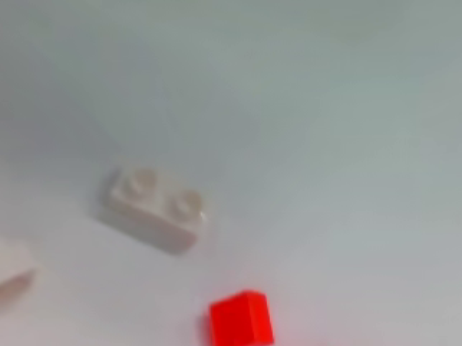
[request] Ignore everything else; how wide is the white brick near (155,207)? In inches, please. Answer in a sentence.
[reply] A gripper closing on the white brick near (155,207) needs an opening of about 0.9 in.
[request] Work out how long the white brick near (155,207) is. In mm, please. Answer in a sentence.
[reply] Lengthwise, the white brick near (155,207) comes in at around 36 mm.
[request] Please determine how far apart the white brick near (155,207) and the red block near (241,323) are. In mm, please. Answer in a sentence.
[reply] The distance of the white brick near (155,207) from the red block near (241,323) is about 44 mm.
